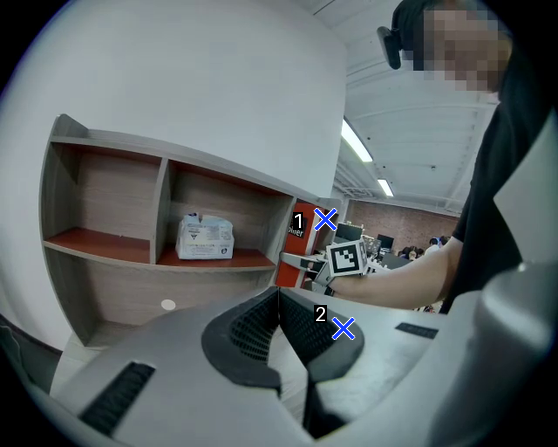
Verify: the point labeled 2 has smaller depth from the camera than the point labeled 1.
Yes.
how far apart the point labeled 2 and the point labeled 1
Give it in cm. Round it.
54
